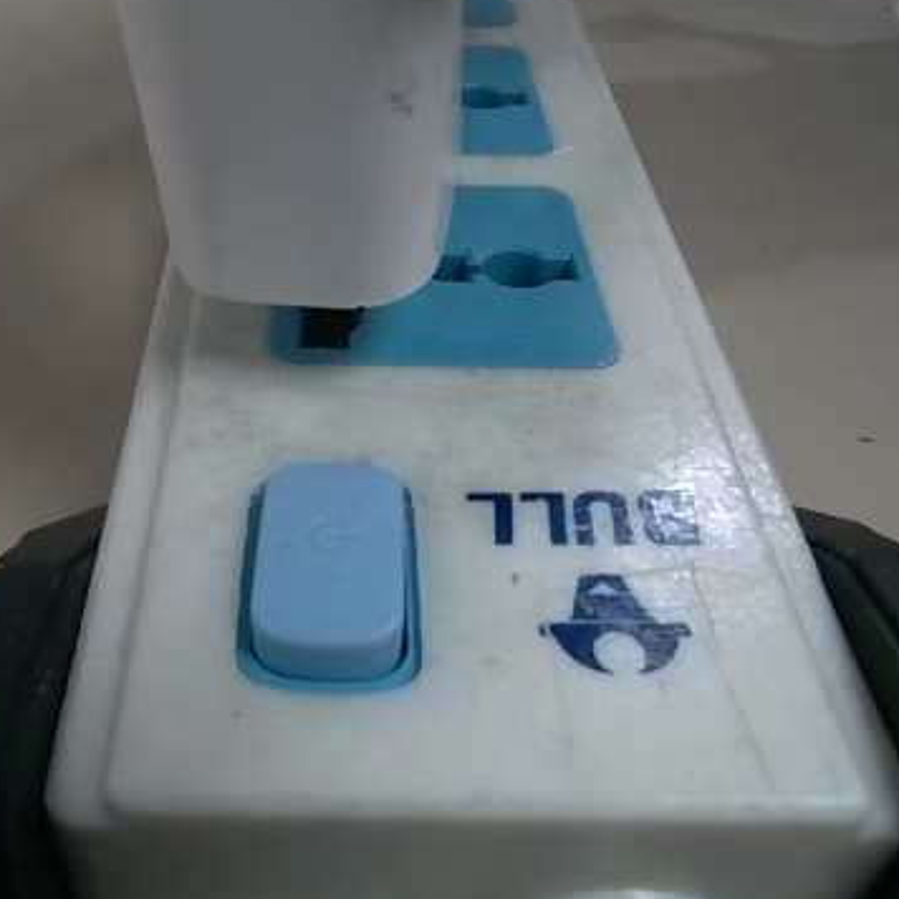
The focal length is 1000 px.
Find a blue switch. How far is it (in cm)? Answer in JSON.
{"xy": [327, 597], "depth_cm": 7.0}
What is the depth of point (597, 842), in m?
0.064
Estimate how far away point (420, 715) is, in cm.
6.7
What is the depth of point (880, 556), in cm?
7.7
